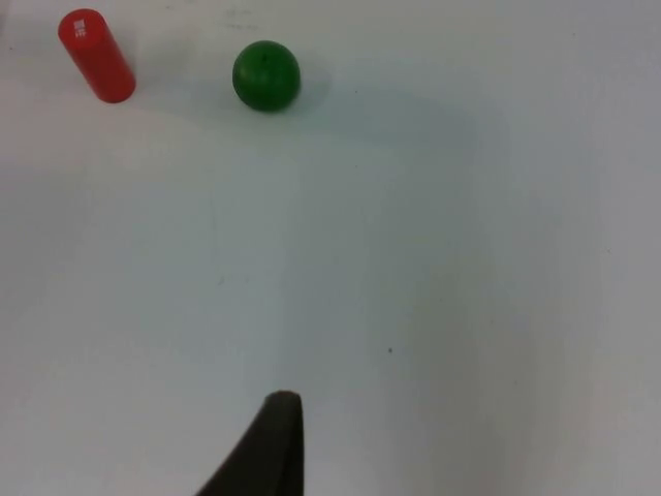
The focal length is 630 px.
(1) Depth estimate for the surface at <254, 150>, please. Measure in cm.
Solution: 41.8
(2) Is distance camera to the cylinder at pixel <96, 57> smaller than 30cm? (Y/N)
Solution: N.
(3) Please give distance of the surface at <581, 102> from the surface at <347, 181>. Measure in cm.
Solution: 16.6
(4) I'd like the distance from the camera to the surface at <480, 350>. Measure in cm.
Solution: 36.9
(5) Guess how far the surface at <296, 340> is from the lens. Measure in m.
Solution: 0.374
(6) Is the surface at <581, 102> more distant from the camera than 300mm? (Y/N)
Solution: Y.
